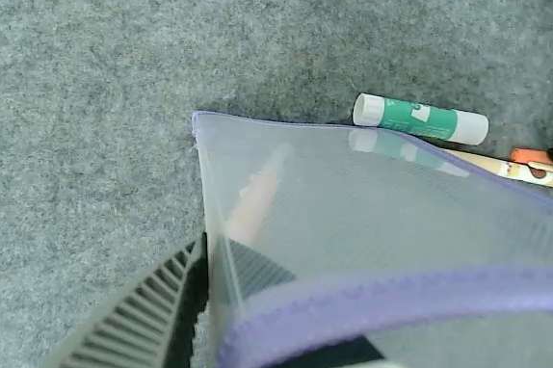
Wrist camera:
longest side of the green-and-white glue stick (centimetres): 8
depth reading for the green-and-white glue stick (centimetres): 27
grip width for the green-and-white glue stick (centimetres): 2
